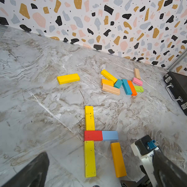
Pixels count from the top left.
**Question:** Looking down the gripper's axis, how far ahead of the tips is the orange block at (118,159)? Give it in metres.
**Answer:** around 0.148 m

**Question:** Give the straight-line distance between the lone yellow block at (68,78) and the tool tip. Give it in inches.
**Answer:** around 15.1 in

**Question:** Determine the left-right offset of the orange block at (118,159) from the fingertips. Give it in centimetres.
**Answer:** right by 5.7 cm

